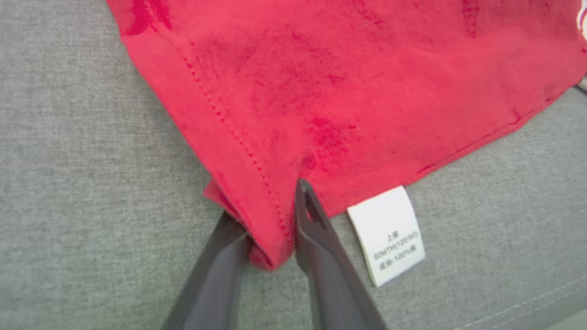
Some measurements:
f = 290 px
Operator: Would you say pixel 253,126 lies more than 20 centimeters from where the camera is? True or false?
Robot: False.
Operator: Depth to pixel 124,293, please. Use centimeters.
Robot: 7.5 centimeters.
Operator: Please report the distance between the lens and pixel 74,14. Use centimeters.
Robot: 10.4 centimeters.
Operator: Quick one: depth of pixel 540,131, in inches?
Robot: 6.8 inches.
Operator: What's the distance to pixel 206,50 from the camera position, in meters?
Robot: 0.098 meters.
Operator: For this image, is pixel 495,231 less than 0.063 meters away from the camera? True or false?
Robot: False.
